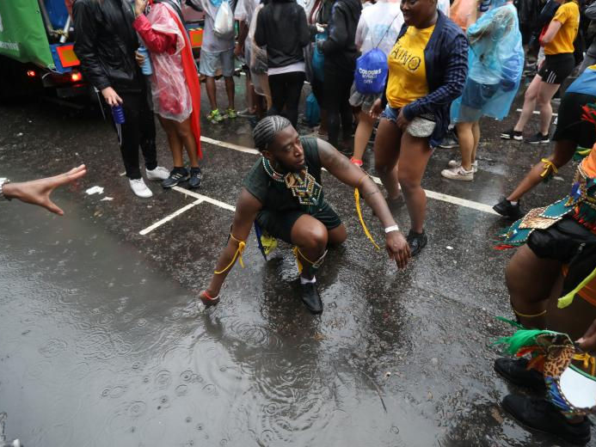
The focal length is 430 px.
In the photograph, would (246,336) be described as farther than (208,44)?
No

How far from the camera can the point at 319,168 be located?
9.22ft

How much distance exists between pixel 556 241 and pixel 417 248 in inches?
70.1

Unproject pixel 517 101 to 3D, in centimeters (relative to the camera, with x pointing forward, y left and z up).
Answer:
(709, -360, 201)

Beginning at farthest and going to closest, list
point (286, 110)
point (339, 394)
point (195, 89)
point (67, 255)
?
point (286, 110)
point (195, 89)
point (67, 255)
point (339, 394)

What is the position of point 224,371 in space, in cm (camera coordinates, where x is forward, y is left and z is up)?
(254, 43, -87)

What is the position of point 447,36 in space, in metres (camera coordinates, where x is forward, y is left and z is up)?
(2.79, -0.97, 1.21)

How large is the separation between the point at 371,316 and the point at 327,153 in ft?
3.70

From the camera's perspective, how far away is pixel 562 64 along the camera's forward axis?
5.00 m

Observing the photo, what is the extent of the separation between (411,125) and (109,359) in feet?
8.20

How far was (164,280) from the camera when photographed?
10.9 feet

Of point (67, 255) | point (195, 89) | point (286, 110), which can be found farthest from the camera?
point (286, 110)

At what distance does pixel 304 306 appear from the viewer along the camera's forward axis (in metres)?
3.02

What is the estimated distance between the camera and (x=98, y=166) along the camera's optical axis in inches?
202

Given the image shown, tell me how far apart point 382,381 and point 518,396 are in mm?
700

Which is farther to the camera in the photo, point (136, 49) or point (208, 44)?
point (208, 44)

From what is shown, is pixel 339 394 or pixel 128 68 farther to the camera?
pixel 128 68

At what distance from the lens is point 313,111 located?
6.14 metres

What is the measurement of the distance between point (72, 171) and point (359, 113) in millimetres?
3535

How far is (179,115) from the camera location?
4.25m

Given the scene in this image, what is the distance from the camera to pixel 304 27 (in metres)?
4.96

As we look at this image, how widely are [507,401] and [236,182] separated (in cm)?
331

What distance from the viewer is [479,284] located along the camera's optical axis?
316cm
